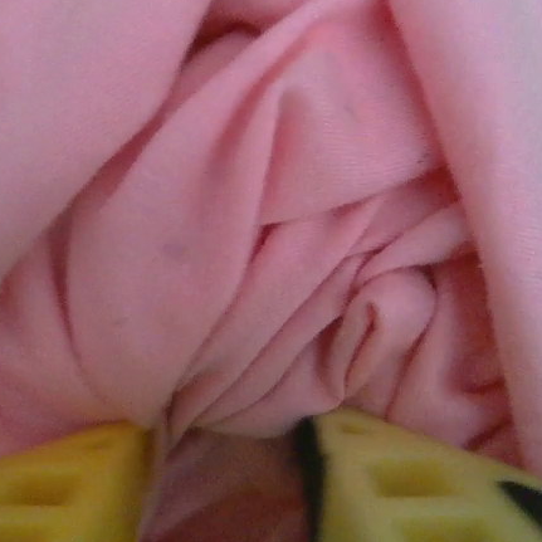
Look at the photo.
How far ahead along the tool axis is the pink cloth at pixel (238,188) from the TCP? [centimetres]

0.6cm

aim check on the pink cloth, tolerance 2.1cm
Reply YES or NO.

NO

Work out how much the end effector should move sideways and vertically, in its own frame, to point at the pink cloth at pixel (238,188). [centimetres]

0.2cm to the right, 4.6cm up

